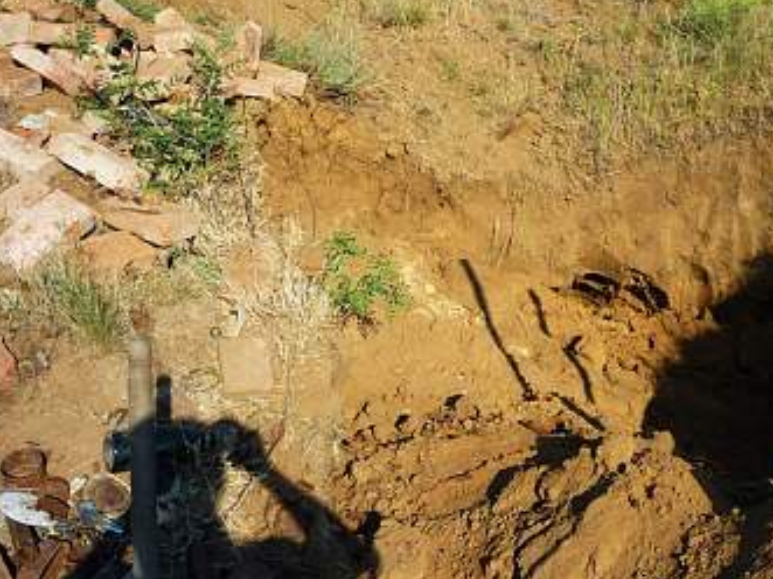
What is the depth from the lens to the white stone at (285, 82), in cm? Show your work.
Edge pixels: (256, 73), (307, 88)
True size across the line of sight: about 32.1 cm
Size in pixels = sqrt((307 - 256)^2 + (88 - 73)^2) = 53 px
Focal length: about 940 px
Distance = focal length * true size / size in pixels = 940 * 32.1 / 53 = 569.3 cm
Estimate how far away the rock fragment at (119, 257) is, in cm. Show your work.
Edge pixels: (87, 267), (160, 249)
True size across the line of sight: about 36.9 cm
Size in pixels = sqrt((160 - 87)^2 + (267 - 249)^2) = 75 px
Distance = focal length * true size / size in pixels = 940 * 36.9 / 75 = 462.5 cm
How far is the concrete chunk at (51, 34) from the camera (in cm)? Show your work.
Edge pixels: (29, 32), (74, 36)
True size across the line of sight: about 27.6 cm
Size in pixels = sqrt((74 - 29)^2 + (36 - 32)^2) = 45 px
Distance = focal length * true size / size in pixels = 940 * 27.6 / 45 = 576.5 cm
